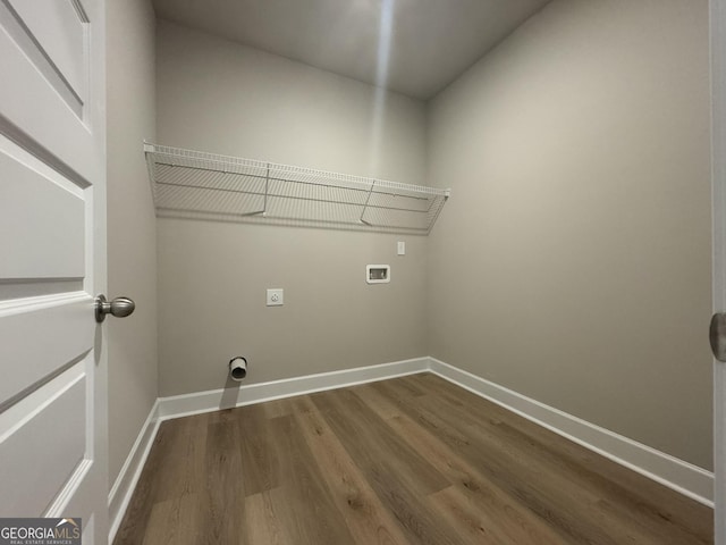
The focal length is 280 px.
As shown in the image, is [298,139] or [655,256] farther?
[298,139]

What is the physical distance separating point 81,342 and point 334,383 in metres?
1.86

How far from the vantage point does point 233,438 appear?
1547 millimetres

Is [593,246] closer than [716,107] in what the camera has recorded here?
No

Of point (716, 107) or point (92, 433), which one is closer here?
point (716, 107)

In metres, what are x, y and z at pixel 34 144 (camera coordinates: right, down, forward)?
(-0.47, -0.18, 0.40)

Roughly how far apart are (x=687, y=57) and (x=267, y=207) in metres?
2.25

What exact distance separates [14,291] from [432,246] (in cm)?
247

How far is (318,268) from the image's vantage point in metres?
2.17

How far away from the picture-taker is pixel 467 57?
208 cm

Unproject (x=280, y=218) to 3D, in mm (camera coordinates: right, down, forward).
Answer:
(-604, -396, 2047)

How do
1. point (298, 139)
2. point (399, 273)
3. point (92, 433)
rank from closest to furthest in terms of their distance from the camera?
point (92, 433) < point (298, 139) < point (399, 273)

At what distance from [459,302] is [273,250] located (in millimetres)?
1518

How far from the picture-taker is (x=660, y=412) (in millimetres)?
1253

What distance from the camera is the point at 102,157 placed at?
66cm

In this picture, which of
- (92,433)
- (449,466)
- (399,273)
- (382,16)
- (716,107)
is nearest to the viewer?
(716,107)

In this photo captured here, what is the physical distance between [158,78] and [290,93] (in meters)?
0.82

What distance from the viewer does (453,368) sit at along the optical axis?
7.62 feet

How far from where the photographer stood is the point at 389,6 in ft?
5.45

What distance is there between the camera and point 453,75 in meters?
2.28

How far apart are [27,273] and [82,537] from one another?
49cm

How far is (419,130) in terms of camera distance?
2598 millimetres

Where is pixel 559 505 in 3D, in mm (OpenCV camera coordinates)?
(790, 936, 1119)
